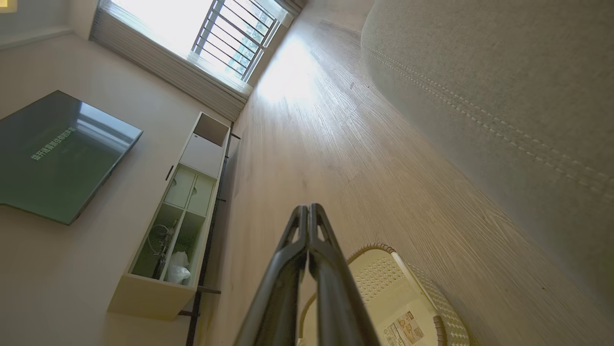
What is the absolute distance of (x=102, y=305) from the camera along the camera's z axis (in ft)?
4.059

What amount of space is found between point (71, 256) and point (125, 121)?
1471mm

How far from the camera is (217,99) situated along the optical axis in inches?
139.03

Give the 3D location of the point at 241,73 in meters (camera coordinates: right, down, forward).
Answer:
(-0.991, -1.513, 3.631)

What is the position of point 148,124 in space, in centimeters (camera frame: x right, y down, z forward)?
(-164.7, -50.7, 247.3)

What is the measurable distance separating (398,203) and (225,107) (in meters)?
3.497

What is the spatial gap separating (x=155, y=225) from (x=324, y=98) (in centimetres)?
129.1

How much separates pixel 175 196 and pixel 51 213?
0.657 m

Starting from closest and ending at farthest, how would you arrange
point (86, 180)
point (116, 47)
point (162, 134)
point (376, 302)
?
1. point (376, 302)
2. point (86, 180)
3. point (162, 134)
4. point (116, 47)

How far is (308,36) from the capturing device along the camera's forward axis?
2176 mm

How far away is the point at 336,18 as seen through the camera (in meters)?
1.710

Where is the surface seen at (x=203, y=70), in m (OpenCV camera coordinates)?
(-1.417, -1.408, 3.269)

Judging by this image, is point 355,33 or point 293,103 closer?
point 355,33

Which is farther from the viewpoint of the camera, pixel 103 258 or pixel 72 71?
pixel 72 71

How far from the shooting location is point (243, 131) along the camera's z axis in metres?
2.844

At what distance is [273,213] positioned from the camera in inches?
48.98

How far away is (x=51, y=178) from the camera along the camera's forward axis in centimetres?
143.3

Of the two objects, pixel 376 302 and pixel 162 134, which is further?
pixel 162 134

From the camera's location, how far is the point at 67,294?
3.834 ft

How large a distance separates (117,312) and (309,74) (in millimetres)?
1835

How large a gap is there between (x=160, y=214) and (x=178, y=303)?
1.881 ft

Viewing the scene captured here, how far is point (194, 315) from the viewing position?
1.502m

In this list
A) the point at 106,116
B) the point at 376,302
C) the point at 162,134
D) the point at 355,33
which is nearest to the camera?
the point at 376,302
